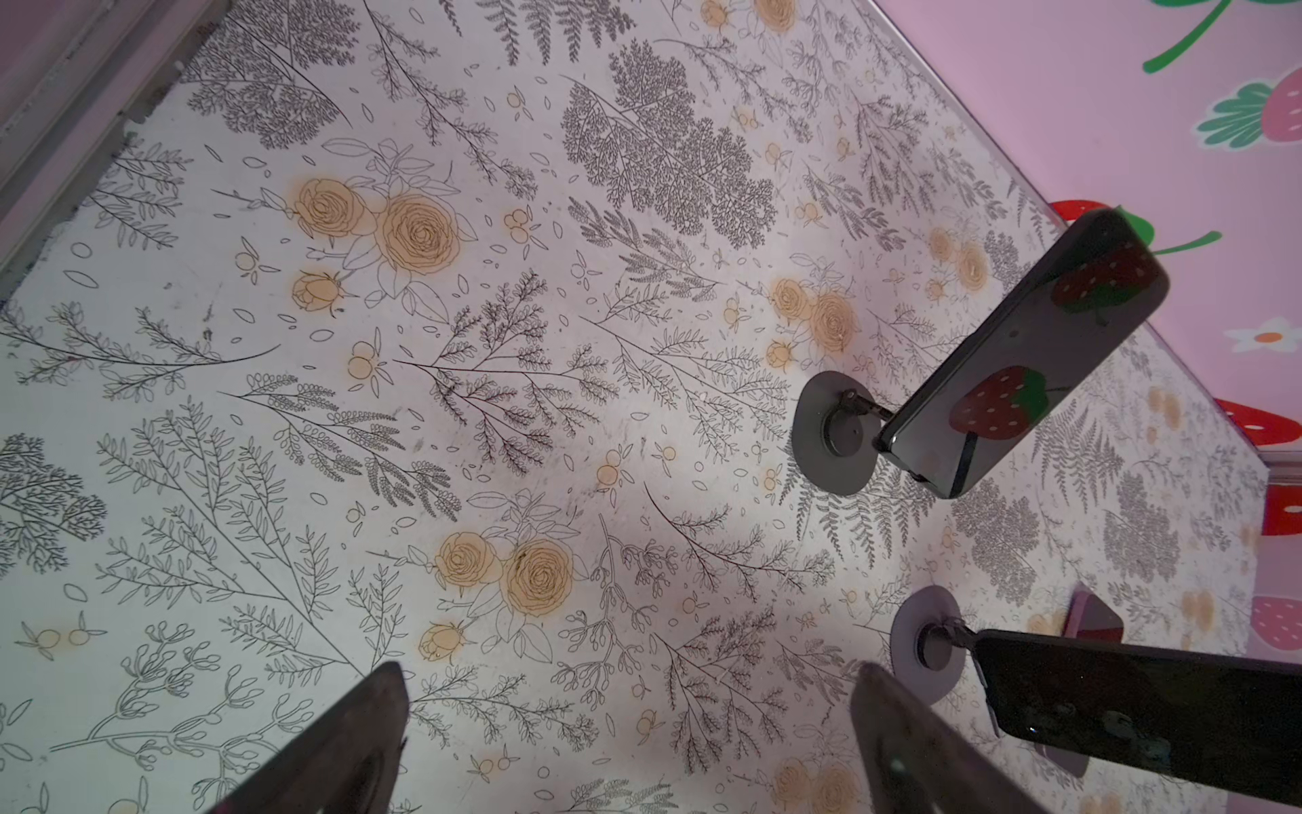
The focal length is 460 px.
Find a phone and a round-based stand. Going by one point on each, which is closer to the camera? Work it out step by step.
Phone: at (1096, 286), depth ≈ 22.6 cm
Round-based stand: at (929, 659), depth ≈ 34.4 cm
Comparison: 22.6 < 34.4
Answer: phone
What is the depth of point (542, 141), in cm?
25.8
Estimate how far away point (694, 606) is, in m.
0.278
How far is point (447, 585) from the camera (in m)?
0.230
